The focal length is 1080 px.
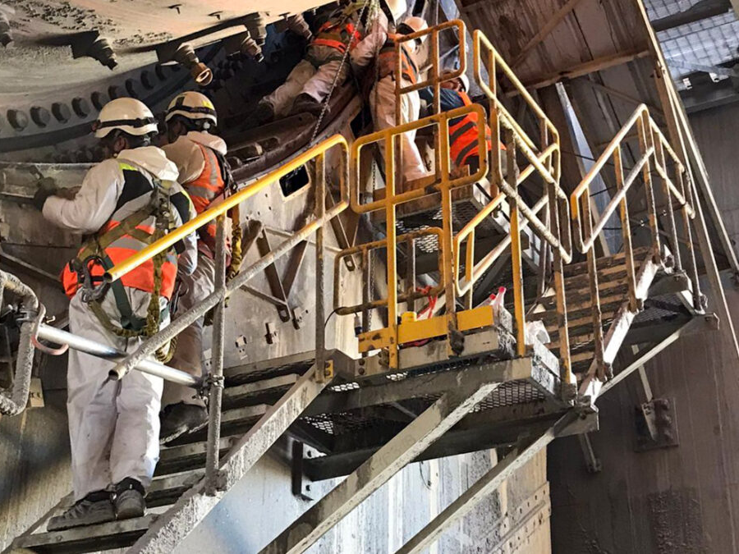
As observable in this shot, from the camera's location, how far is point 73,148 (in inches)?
261

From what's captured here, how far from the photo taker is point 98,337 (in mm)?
4865

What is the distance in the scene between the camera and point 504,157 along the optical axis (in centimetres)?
906

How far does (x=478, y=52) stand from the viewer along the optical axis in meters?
6.52

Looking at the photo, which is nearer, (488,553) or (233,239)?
(233,239)

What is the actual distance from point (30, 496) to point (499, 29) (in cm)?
653

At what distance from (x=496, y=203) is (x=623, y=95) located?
4.86 metres

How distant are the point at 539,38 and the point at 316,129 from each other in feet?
10.7

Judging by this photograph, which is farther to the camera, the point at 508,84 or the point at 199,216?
the point at 508,84

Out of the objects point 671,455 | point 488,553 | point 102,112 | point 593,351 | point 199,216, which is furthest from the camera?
point 671,455

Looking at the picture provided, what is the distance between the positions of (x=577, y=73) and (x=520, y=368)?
5.51 meters

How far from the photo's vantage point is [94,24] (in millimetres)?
4864

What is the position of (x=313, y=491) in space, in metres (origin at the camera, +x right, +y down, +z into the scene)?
(-0.36, 1.37, 6.93)

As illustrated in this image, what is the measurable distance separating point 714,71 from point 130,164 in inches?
314

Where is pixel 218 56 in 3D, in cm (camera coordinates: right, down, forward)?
(-123, -180, 879)

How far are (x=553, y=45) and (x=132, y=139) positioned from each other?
545 cm

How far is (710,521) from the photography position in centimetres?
1029

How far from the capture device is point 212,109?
21.2ft

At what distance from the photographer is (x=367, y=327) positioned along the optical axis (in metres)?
6.10

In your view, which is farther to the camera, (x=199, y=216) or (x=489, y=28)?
(x=489, y=28)

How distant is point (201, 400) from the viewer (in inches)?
219

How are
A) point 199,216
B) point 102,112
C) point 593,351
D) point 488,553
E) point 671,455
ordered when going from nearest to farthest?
1. point 199,216
2. point 102,112
3. point 593,351
4. point 488,553
5. point 671,455

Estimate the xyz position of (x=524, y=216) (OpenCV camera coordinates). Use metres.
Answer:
(0.87, -0.34, 6.09)
